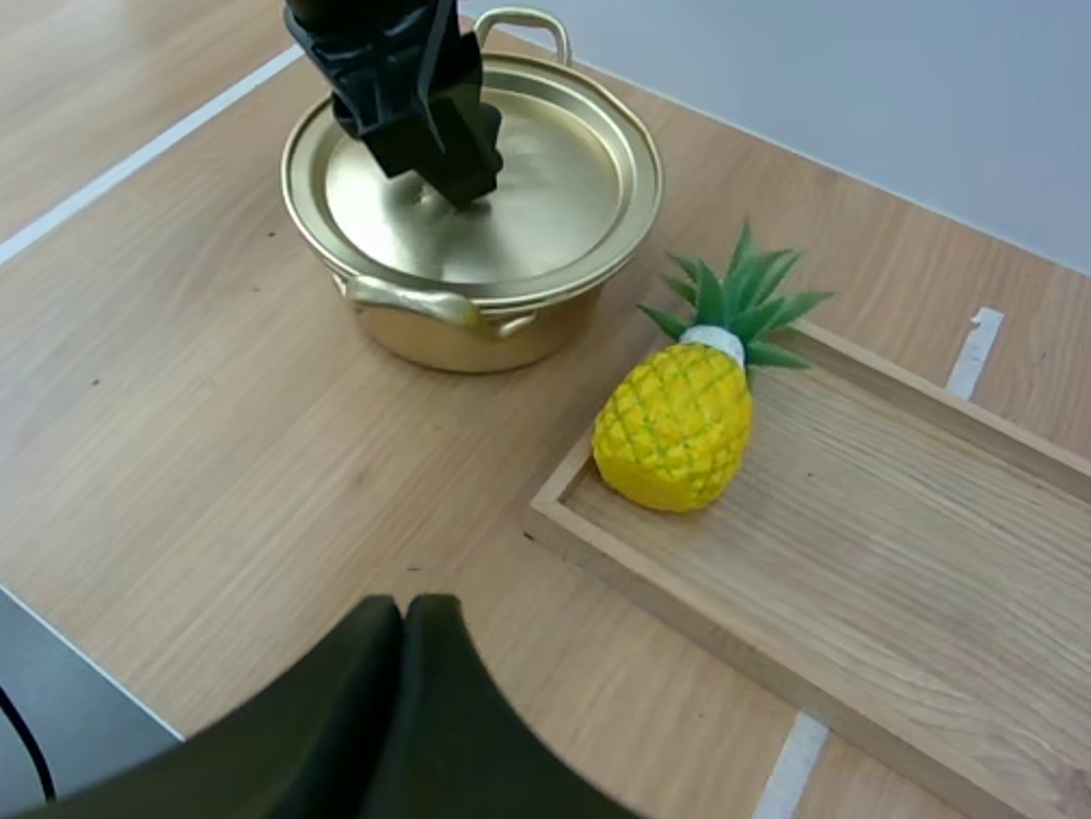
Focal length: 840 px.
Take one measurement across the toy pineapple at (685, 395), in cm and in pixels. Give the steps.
True size: about 12.2 cm
Opposite edges: (621, 494), (779, 251)
Size in the image = sqrt((779 - 621)^2 + (494 - 251)^2) = 290 px
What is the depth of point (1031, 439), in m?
0.363
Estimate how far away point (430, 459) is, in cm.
37.5
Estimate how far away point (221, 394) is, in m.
0.391
